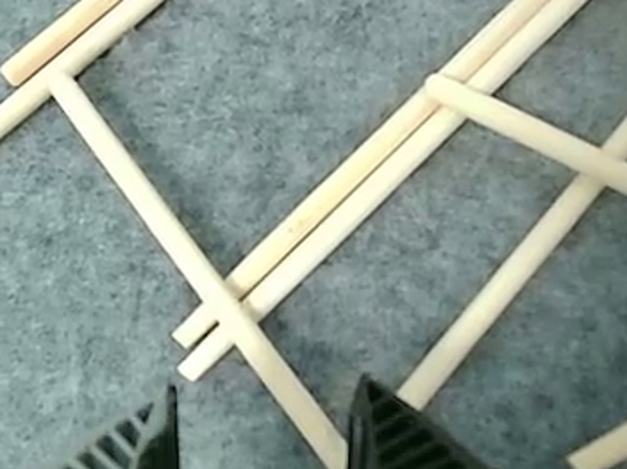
(1) How much distance separates the camera from pixel 411,205?
Solution: 6.7 inches.
(2) Give me the depth of pixel 418,41.
Solution: 7.1 inches.
(3) Report the depth value at pixel 592,118.
Solution: 6.8 inches.
(4) How far from the camera would you say pixel 340,168 is?
Solution: 6.8 inches.
(5) Work out how far pixel 447,239 is from the camera's viewpoint.
Solution: 6.6 inches.
